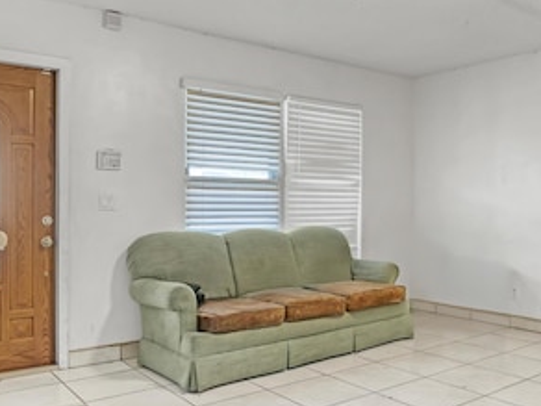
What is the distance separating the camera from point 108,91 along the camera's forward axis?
14.6 ft

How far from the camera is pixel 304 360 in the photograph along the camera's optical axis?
4.20 meters

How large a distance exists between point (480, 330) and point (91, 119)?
3830mm

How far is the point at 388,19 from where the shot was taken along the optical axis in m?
4.41

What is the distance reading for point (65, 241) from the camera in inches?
168

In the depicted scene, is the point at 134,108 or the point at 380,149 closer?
the point at 134,108

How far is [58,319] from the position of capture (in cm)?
428

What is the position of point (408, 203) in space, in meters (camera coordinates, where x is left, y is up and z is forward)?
(-1.58, 0.00, 6.38)

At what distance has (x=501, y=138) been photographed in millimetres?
5429

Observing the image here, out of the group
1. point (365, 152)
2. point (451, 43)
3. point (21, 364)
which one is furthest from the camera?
point (365, 152)

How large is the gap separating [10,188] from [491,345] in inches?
153

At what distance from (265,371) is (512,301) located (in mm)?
2693

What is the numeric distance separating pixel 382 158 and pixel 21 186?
11.7 ft

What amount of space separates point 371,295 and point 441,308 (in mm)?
1726

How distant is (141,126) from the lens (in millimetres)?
4600

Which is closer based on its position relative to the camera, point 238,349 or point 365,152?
point 238,349

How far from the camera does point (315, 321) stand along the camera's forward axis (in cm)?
431

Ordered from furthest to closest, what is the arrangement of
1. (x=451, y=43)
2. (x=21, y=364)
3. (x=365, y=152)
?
(x=365, y=152)
(x=451, y=43)
(x=21, y=364)

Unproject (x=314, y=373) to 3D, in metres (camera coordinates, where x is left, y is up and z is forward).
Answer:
(-0.32, -1.20, 4.05)

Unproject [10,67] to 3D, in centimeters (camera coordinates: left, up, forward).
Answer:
(175, 93, 415)

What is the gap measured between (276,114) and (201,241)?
4.85 ft

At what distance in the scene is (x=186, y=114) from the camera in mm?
4802

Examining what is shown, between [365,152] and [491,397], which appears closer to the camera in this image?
[491,397]
